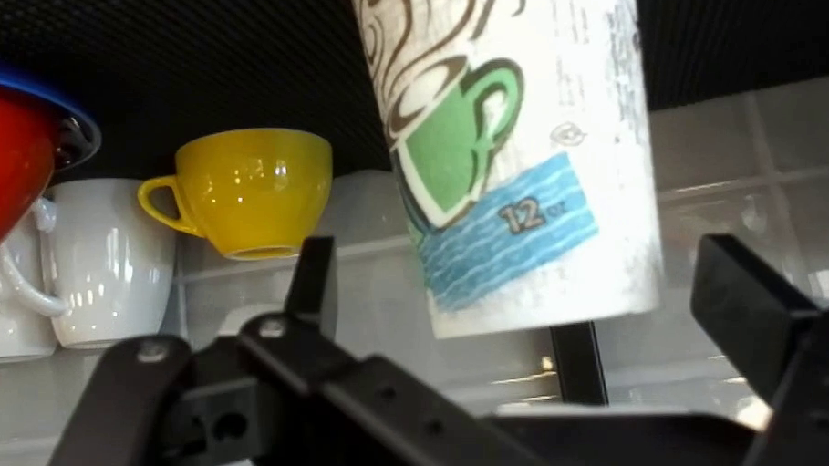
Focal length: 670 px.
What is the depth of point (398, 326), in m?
0.440
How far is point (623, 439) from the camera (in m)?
0.091
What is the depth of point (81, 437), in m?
0.089
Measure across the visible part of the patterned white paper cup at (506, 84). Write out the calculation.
Physical size ~ 6.9 cm
Endpoints: (375, 94), (642, 75)
Apparent size = sqrt((642 - 375)**2 + (94 - 75)**2) = 268 px
